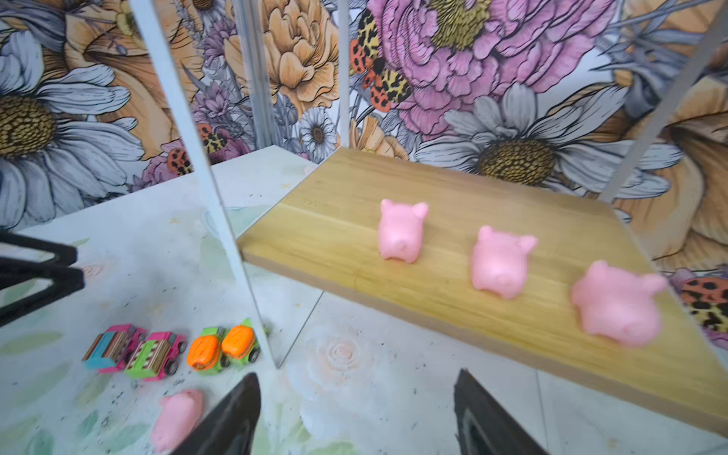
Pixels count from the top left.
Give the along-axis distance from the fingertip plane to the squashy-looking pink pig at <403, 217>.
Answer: Roughly 96 millimeters ahead of the tips.
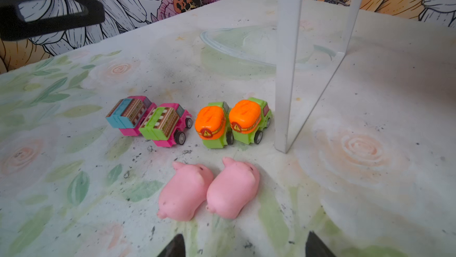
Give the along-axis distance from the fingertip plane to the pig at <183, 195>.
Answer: Roughly 35 millimeters ahead of the tips.
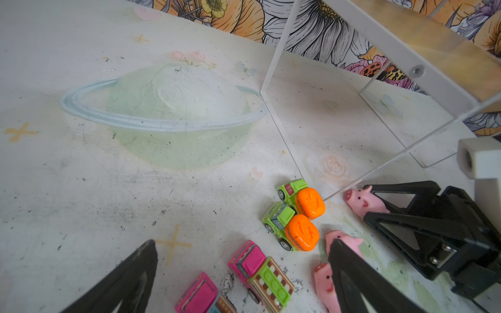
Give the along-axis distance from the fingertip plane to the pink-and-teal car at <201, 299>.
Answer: Roughly 6 millimeters ahead of the tips.
